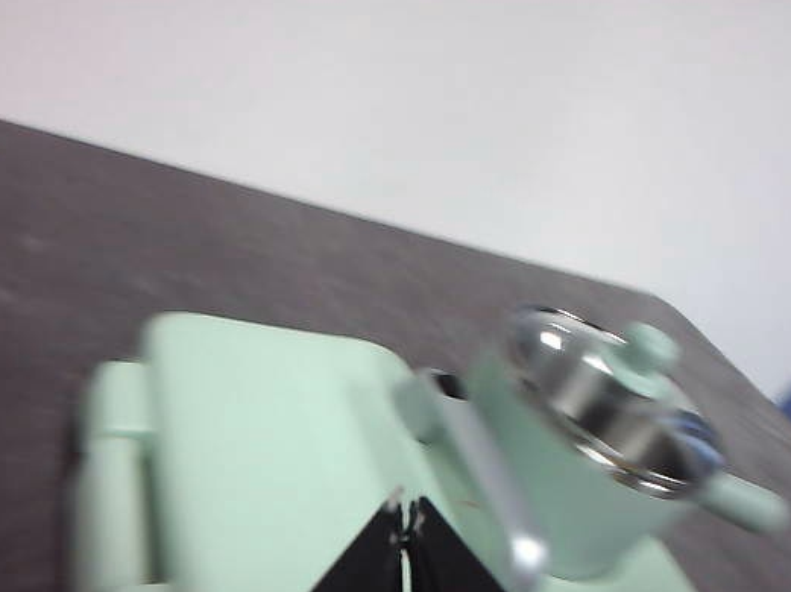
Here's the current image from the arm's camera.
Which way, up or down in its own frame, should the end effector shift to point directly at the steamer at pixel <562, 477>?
down
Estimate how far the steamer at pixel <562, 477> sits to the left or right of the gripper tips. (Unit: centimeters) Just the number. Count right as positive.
8.2
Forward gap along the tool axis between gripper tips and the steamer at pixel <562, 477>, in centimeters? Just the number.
21.6
